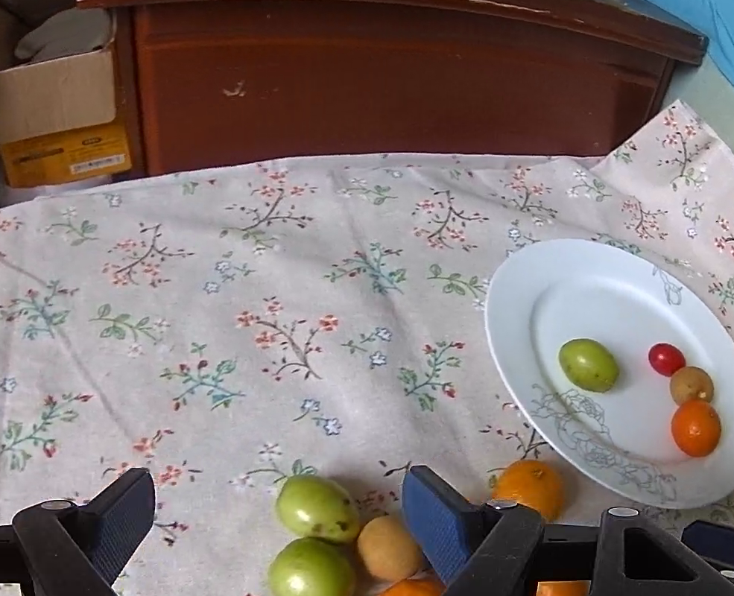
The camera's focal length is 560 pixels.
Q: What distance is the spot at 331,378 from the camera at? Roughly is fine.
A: It's roughly 28cm from the lens.
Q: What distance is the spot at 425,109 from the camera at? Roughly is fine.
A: It's roughly 40cm from the lens.
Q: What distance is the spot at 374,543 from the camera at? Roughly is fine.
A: It's roughly 20cm from the lens.
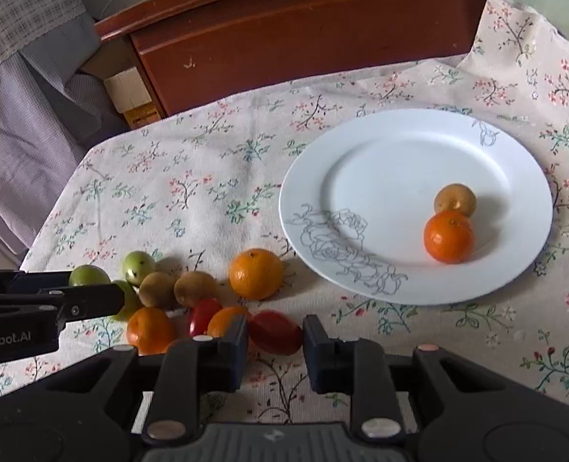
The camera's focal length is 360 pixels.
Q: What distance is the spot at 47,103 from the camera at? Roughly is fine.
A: It's roughly 49cm from the lens.
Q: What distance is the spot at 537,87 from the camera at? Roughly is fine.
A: It's roughly 28cm from the lens.
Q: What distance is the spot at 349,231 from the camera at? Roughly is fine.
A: It's roughly 25cm from the lens.
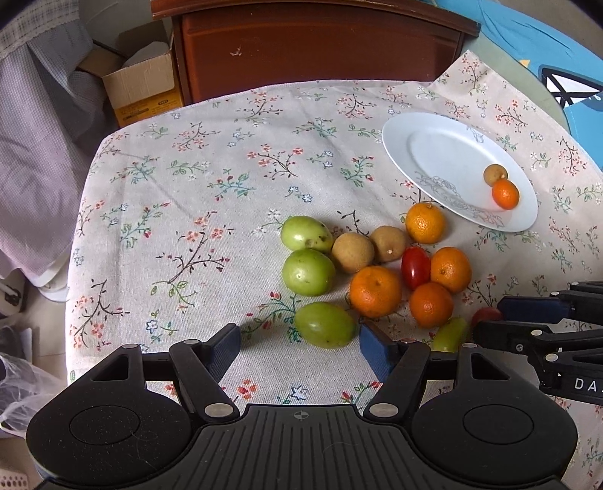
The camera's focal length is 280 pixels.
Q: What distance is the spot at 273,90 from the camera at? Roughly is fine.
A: It's roughly 33cm from the lens.
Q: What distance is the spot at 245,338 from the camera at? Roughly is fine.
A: It's roughly 16cm from the lens.
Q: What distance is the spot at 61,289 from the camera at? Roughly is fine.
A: It's roughly 46cm from the lens.
